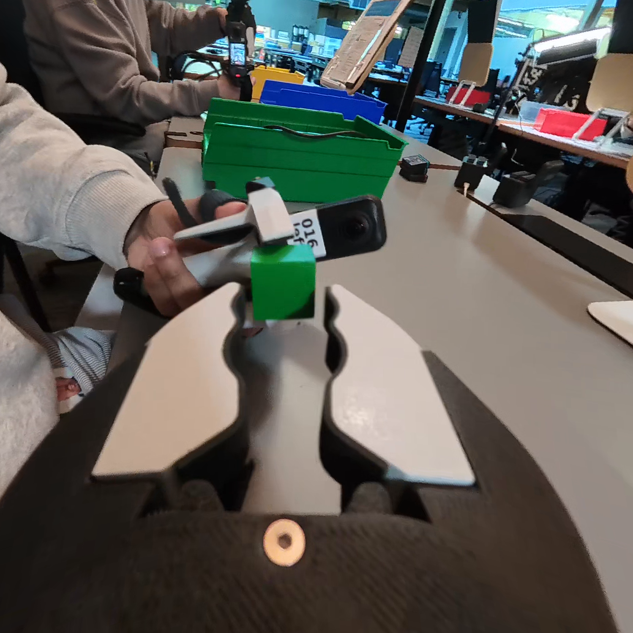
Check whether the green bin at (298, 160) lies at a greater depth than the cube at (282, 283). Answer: Yes.
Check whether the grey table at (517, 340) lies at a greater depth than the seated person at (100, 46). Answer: No.
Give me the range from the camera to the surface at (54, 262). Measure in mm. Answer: Along the camera's viewing axis, the surface at (54, 262) is 1346 millimeters out.
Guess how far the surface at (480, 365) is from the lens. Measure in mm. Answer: The surface at (480, 365) appears at a camera distance of 305 millimeters.
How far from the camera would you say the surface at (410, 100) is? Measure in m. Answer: Relative to the camera, the surface at (410, 100) sits at a depth of 1.566 meters.
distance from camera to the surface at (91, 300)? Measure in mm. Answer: The surface at (91, 300) lies at roughly 402 millimeters from the camera.
